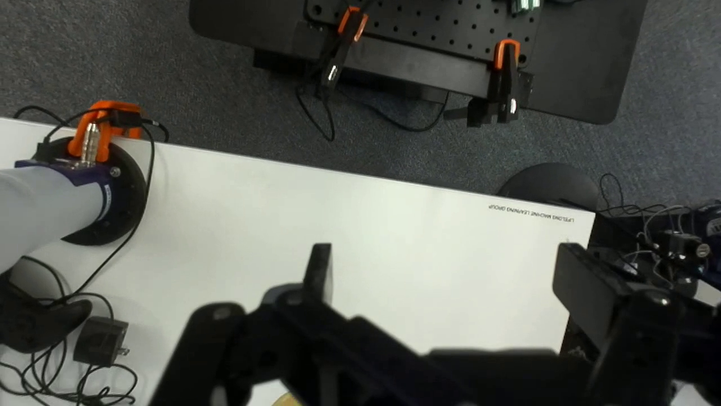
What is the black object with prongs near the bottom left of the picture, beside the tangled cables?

It looks like a power adapter plug.

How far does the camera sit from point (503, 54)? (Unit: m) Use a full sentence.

The camera sees point (503, 54) at a depth of 0.553 metres.

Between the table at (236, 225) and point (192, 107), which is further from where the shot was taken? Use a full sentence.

Of point (192, 107) and the table at (236, 225), the more remote from the camera is point (192, 107).

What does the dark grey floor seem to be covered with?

It seems to be covered with carpet.

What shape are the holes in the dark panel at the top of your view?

The holes are round.

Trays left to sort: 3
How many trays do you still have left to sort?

3 trays

